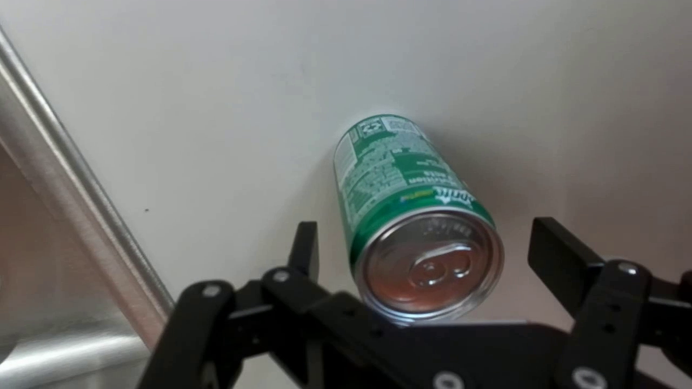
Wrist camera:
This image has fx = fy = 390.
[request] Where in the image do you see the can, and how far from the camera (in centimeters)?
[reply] <388, 168>, 16.3 cm
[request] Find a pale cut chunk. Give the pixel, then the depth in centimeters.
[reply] This photo doesn't show any pale cut chunk.
